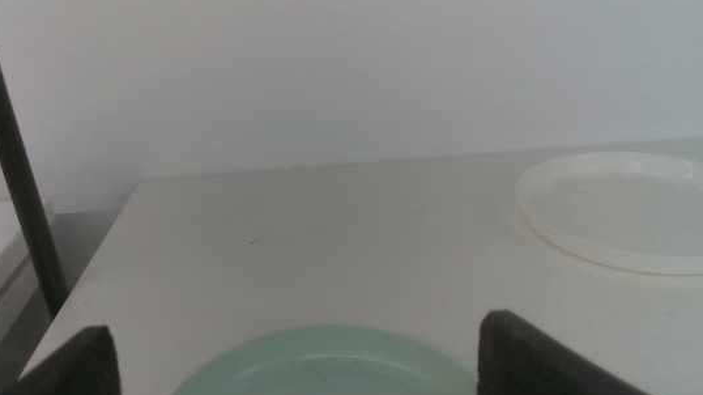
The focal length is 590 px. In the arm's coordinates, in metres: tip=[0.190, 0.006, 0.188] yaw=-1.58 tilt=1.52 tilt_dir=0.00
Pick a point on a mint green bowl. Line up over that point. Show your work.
Mint green bowl: pixel (316, 393)
Spot straight below the gripper: below the picture
Offset right in the picture: about 0.002 m
Offset up in the picture: about 0.169 m
Picture right, in the arm's axes = (cos(yaw), sin(yaw)) = (cos(-1.58), sin(-1.58)) = (-0.009, -1.000)
Picture up, in the arm's axes = (-sin(yaw), cos(yaw)) = (1.000, -0.009)
Move = offset right * picture right + offset up * picture up = 0.002 * (-0.009, -1.000) + 0.169 * (1.000, -0.009) = (0.169, -0.004) m
Goal = tip + move = (0.190, 0.006) + (0.169, -0.004) = (0.359, 0.002) m
Distance to move = sqrt(0.169^2 + (-0.004)^2) = 0.169 m
Lined up to begin with (within 0.02 m)? 0.169 >= 0.02, so no
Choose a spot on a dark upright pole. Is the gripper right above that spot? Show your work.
Dark upright pole: pixel (4, 144)
Spot straight below the gripper: below the picture
Offset right in the picture: about -0.198 m
Offset up in the picture: about 0.293 m
Picture right, in the arm's axes = (cos(yaw), sin(yaw)) = (cos(-1.58), sin(-1.58)) = (-0.009, -1.000)
Picture up, in the arm's axes = (-sin(yaw), cos(yaw)) = (1.000, -0.009)
Move = offset right * picture right + offset up * picture up = -0.198 * (-0.009, -1.000) + 0.293 * (1.000, -0.009) = (0.295, 0.195) m
Goal = tip + move = (0.190, 0.006) + (0.295, 0.195) = (0.485, 0.201) m
Distance to move = sqrt(0.295^2 + 0.195^2) = 0.354 m
Lined up (within 0.02 m)? 0.354 >= 0.02, so no
